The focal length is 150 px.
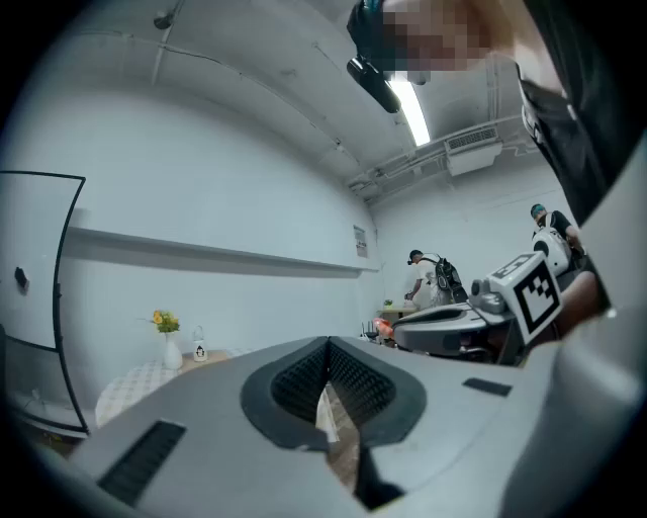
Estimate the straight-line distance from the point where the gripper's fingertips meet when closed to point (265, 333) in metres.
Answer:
1.334

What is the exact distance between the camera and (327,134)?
1535 mm

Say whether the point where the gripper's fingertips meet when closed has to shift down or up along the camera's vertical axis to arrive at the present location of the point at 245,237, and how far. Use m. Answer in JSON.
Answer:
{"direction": "up", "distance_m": 0.228}

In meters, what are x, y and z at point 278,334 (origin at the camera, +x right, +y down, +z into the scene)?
(-0.423, 0.684, 1.280)

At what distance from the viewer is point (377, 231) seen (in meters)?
3.045

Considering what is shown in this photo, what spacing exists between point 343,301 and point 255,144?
2.188 meters

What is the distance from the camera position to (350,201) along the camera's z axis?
101.36 inches

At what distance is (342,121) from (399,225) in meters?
2.019

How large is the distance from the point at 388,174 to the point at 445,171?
1.125m

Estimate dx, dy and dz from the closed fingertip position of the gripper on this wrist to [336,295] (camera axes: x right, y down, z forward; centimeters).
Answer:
(14.0, 42.4, 185.5)

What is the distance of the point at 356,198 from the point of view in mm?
2817

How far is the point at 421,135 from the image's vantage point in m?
1.378

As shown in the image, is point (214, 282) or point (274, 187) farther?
point (274, 187)

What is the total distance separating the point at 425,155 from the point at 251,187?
268.8cm

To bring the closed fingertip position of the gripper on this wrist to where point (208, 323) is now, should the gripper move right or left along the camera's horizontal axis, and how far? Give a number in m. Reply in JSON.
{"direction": "left", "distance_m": 0.838}

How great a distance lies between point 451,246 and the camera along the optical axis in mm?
2076

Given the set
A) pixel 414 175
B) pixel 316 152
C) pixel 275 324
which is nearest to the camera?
pixel 275 324

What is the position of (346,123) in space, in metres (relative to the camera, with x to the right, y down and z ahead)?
(0.288, -1.833, 1.647)

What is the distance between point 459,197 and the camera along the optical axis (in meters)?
2.005

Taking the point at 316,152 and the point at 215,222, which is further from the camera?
the point at 316,152

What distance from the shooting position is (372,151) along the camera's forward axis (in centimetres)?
209.1

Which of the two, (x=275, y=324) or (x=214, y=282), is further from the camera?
(x=275, y=324)

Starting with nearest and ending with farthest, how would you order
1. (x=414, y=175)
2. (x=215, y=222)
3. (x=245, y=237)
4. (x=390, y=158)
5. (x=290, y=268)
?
(x=215, y=222), (x=245, y=237), (x=290, y=268), (x=390, y=158), (x=414, y=175)

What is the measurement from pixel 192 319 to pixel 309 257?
115.5cm

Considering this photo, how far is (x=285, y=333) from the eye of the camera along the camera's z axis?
1.333 meters

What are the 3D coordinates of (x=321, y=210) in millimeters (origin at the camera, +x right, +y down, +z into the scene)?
(-37, -628, 1909)

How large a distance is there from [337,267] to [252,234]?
4.119 ft
